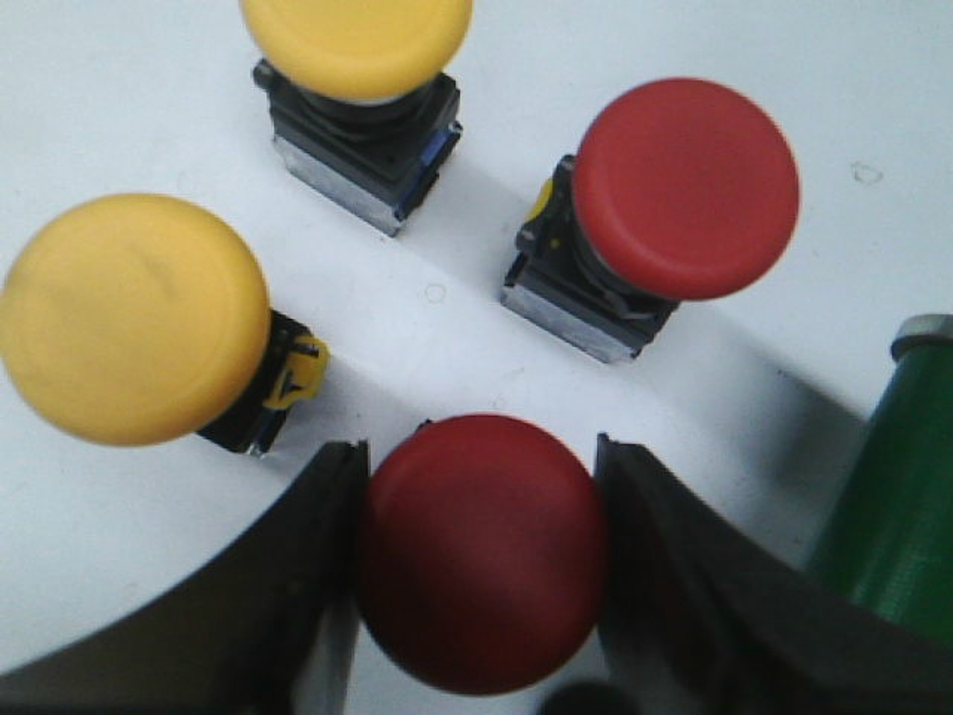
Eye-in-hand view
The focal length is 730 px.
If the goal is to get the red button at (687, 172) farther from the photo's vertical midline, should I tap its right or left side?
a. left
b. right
a
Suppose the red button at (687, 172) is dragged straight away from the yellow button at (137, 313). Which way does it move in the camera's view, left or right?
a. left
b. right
b
